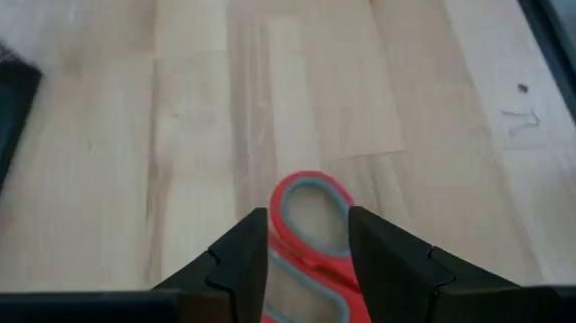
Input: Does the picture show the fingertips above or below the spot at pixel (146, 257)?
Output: above
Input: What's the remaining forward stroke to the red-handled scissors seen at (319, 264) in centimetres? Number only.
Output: 2.4
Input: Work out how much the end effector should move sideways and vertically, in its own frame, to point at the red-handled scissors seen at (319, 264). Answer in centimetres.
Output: 0.9 right; 3.8 down
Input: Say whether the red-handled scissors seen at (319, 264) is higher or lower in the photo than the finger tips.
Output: lower
